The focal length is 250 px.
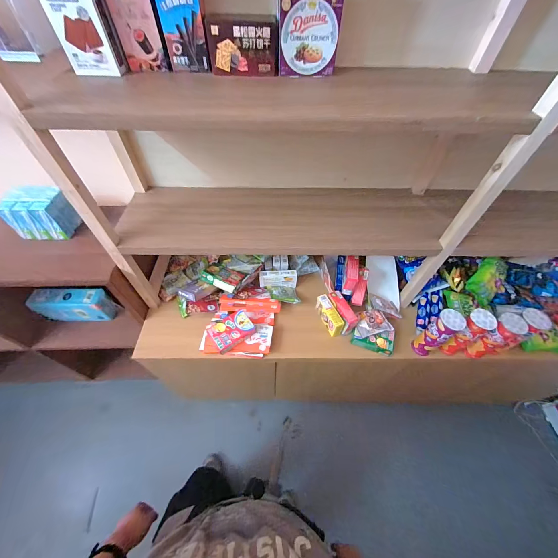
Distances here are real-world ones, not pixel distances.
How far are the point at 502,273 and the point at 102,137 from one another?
141.4cm

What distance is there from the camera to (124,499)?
1310 millimetres

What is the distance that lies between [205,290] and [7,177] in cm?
100.8

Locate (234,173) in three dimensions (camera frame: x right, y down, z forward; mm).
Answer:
(-158, -376, 907)

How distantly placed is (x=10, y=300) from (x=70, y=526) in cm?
113.5

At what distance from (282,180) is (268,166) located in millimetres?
73

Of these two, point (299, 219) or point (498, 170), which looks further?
point (299, 219)

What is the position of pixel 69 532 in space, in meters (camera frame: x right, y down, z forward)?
(-1.003, 1.212, 1.218)

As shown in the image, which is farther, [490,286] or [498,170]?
[490,286]

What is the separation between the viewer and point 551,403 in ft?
4.676

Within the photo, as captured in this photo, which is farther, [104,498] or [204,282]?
[104,498]

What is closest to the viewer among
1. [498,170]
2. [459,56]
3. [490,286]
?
[498,170]

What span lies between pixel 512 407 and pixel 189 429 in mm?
1950

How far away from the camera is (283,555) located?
29.2 cm

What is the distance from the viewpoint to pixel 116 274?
789 millimetres

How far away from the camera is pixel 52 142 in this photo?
20.04 inches

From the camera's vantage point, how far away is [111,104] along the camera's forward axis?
55.1cm

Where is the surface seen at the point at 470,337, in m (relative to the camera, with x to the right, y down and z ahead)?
(0.602, 0.184, 0.801)

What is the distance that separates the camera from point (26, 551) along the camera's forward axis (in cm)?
118.8

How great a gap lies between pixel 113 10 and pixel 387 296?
114.4cm

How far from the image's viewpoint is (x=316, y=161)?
0.882m

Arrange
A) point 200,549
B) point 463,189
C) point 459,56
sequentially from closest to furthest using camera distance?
point 200,549, point 459,56, point 463,189

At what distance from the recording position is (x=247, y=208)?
992 millimetres
